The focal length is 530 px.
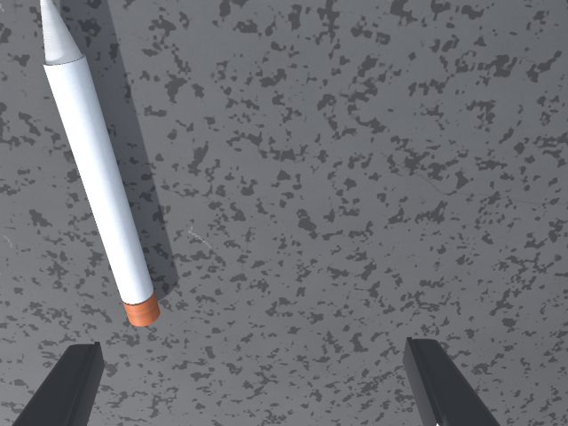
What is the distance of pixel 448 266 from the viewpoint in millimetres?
214

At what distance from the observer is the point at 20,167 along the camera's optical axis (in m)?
0.18

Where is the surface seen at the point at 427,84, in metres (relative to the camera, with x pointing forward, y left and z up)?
(0.175, -0.047, 0.042)

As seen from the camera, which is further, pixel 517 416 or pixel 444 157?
pixel 517 416

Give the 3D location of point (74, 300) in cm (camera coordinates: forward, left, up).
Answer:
(20.5, 8.2, -3.4)

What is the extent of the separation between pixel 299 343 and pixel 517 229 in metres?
0.10

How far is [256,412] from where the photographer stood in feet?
0.81

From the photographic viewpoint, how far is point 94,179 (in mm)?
167

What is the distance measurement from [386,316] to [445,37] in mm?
114

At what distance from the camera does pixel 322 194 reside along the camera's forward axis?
0.630 ft

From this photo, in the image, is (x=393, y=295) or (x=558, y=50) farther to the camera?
(x=393, y=295)

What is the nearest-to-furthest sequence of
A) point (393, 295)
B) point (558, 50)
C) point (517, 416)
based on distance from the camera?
point (558, 50) → point (393, 295) → point (517, 416)

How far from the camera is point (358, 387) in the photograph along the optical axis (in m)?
0.24

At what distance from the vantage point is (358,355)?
235mm

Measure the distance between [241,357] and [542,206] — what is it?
135 millimetres

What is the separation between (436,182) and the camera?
19.4cm

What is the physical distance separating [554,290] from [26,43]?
0.22 meters
